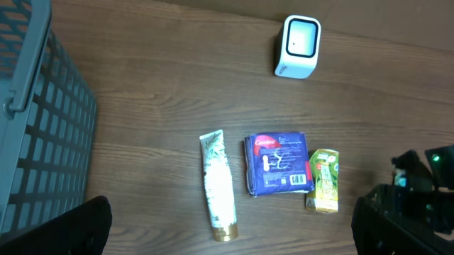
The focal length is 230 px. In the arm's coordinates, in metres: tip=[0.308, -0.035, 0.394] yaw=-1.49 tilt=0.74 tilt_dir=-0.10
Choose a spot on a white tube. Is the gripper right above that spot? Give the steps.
White tube: pixel (216, 169)
Where the gripper would land: (194, 195)
Gap right in the picture ≈ 0.039 m
Gap up in the picture ≈ 0.050 m
Picture right, in the arm's axes = (cos(yaw), sin(yaw)) = (cos(-1.49), sin(-1.49)) = (0.081, -0.997)
Picture up, in the arm's axes = (-sin(yaw), cos(yaw)) = (0.997, 0.081)
Move = gap right · picture right + gap up · picture up = 0.039 · (0.081, -0.997) + 0.050 · (0.997, 0.081) = (0.053, -0.035) m
New position = tip + move = (0.308, -0.035) + (0.053, -0.035) = (0.361, -0.070) m
Length of the move = √(0.053² + (-0.035)²) = 0.064 m
Lined up (within 0.02 m)? 0.064 ≥ 0.02, so no
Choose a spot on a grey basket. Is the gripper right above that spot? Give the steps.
Grey basket: pixel (47, 114)
Where the gripper would land: (194, 195)
Gap right in the picture ≈ -0.187 m
Gap up in the picture ≈ 0.094 m
Picture right, in the arm's axes = (cos(yaw), sin(yaw)) = (cos(-1.49), sin(-1.49)) = (0.081, -0.997)
Picture up, in the arm's axes = (-sin(yaw), cos(yaw)) = (0.997, 0.081)
Move = gap right · picture right + gap up · picture up = -0.187 · (0.081, -0.997) + 0.094 · (0.997, 0.081) = (0.079, 0.194) m
New position = tip + move = (0.308, -0.035) + (0.079, 0.194) = (0.387, 0.159) m
Length of the move = √(0.079² + 0.194²) = 0.209 m
Lined up (within 0.02 m)? 0.209 ≥ 0.02, so no
